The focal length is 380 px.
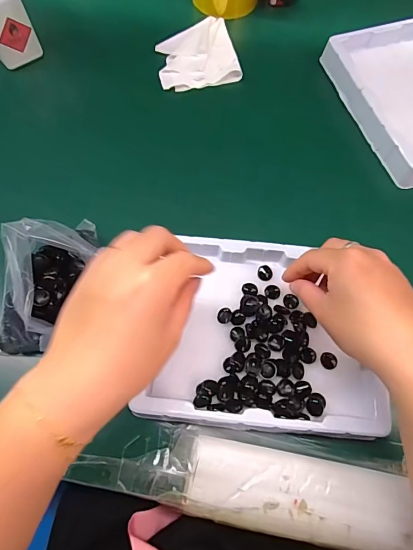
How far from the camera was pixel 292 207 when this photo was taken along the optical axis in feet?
1.513

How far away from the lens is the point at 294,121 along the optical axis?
1.551ft

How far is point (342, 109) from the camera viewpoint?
481 millimetres

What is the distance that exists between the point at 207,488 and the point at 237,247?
0.216 m

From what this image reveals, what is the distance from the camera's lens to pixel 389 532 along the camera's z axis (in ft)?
0.997

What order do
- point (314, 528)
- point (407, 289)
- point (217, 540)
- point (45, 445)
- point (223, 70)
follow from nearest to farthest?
point (45, 445)
point (407, 289)
point (314, 528)
point (217, 540)
point (223, 70)

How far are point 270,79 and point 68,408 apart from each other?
47.7 centimetres

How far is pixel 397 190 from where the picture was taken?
443 mm

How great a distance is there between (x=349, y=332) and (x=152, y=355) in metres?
0.139

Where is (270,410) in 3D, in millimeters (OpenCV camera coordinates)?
(55, 116, 323)

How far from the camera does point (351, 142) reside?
0.460 metres

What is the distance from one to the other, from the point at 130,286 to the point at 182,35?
455 millimetres

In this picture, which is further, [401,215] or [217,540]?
[401,215]

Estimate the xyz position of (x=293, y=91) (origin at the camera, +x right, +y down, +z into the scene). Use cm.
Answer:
(11.5, -24.3, 49.6)

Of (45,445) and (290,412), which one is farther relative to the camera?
(290,412)

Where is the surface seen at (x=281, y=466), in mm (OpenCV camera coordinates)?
(63, 162, 318)

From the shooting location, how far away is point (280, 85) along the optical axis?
0.499 meters

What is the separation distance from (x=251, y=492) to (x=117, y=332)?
201mm

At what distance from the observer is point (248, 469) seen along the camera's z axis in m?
0.318

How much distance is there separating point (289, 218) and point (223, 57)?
0.785ft

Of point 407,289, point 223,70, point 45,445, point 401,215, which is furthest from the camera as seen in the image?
point 223,70

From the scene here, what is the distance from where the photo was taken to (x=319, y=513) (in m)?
0.307

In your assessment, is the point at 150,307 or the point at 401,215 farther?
the point at 401,215
